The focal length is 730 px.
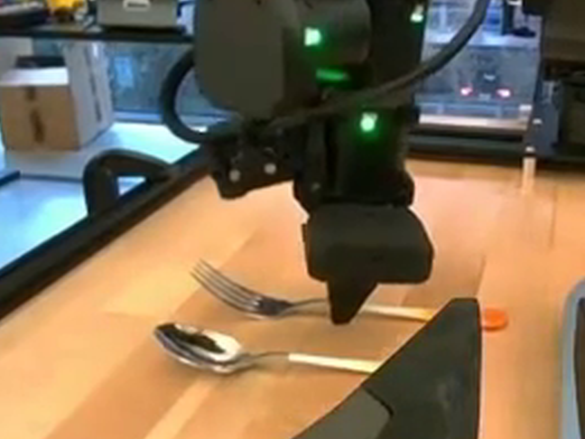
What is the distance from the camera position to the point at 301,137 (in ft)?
1.268

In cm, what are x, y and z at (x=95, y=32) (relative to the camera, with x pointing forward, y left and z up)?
(213.2, 52.0, 51.4)

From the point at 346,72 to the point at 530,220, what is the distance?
12.11 inches

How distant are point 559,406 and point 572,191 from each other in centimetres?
32.1

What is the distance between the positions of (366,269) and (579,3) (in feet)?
1.286

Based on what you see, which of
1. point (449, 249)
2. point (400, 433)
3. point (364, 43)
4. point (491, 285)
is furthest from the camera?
point (449, 249)

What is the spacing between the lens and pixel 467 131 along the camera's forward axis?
2.570ft

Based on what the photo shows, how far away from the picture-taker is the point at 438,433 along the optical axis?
0.210 ft

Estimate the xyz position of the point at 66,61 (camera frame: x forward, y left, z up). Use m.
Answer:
(3.640, 1.012, 0.735)

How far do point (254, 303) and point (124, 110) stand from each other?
11.578 feet

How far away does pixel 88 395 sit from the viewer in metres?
0.423

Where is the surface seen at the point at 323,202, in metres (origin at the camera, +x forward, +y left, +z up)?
(0.409, -0.019, 0.009)

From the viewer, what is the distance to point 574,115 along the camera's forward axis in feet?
2.255

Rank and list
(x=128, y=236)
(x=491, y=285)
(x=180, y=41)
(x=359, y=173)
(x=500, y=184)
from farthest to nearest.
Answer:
(x=180, y=41), (x=500, y=184), (x=128, y=236), (x=491, y=285), (x=359, y=173)

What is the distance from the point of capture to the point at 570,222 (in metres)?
0.583

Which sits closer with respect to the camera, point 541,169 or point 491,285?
point 491,285

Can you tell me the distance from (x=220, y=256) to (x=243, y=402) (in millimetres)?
181

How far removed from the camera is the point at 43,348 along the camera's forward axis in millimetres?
470

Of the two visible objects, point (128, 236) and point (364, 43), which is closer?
point (364, 43)

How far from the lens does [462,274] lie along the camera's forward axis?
1.697 ft

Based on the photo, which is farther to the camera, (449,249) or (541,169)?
(541,169)

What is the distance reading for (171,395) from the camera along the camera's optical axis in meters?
0.416

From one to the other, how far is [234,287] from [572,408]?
0.828 ft
